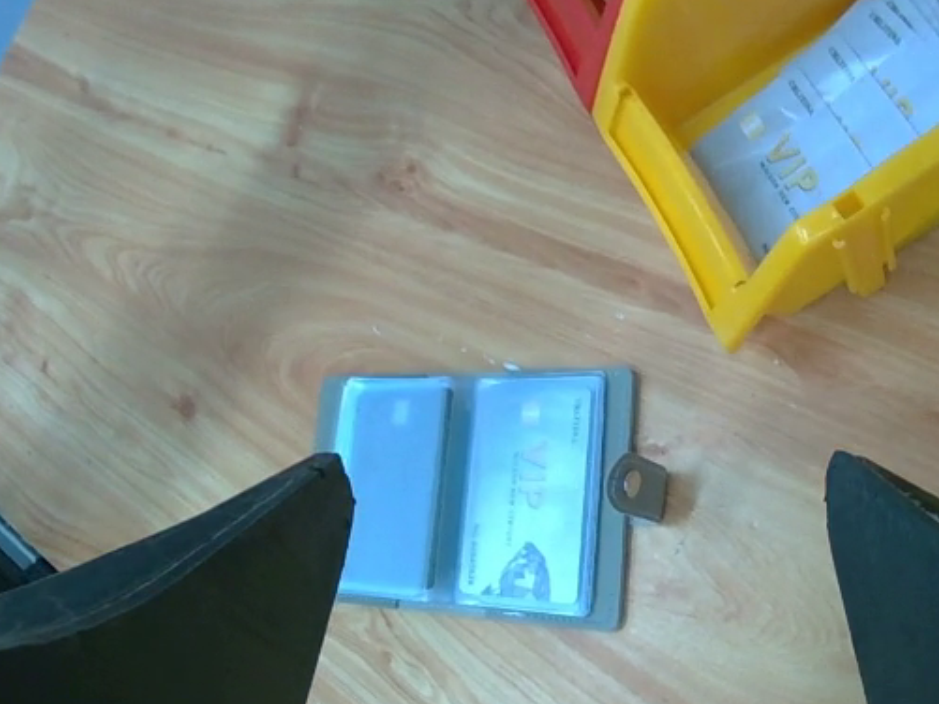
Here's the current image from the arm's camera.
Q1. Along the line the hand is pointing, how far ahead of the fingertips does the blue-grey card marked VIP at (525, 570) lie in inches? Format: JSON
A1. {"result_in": 2.6}

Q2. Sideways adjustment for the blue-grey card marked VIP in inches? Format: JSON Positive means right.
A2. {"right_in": -0.7}

